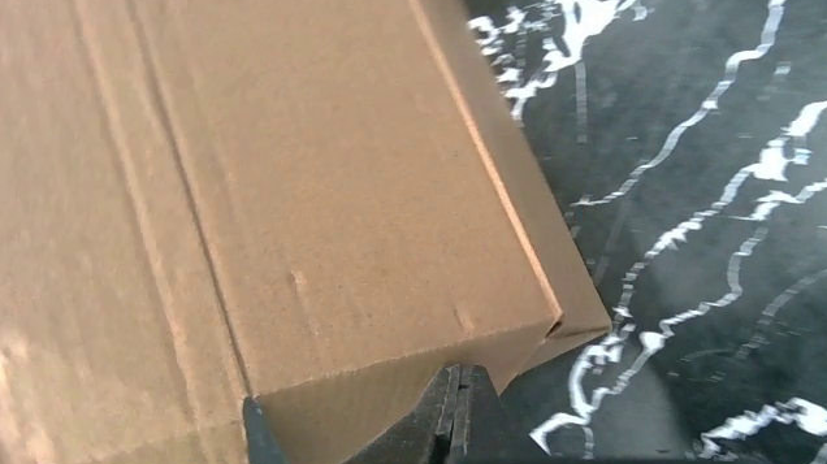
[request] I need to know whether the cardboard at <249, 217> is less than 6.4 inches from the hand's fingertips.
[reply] yes
